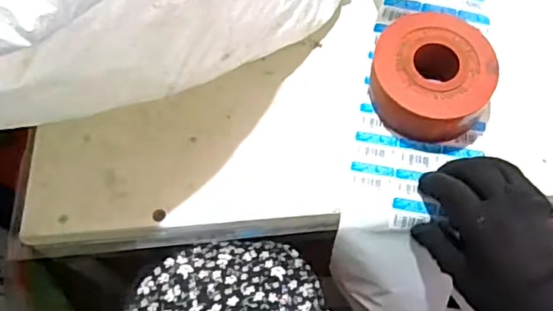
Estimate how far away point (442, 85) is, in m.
0.449
